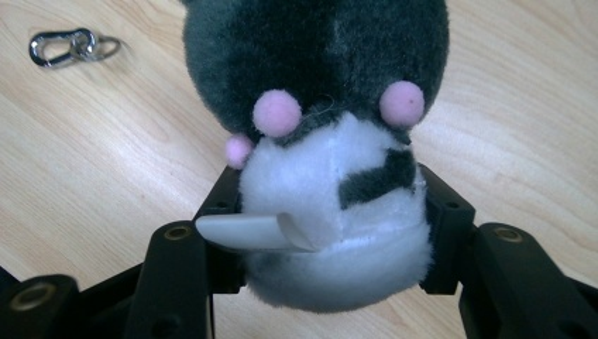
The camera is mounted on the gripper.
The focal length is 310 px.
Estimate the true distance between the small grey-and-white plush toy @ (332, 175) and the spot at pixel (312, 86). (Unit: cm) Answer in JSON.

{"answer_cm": 1.9}

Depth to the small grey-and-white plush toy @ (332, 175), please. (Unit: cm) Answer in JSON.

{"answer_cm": 6.3}

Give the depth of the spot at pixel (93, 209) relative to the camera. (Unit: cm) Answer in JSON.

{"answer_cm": 20.3}

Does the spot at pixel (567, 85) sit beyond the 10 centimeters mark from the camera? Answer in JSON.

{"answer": true}

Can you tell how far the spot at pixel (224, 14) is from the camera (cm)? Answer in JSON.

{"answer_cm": 6.4}

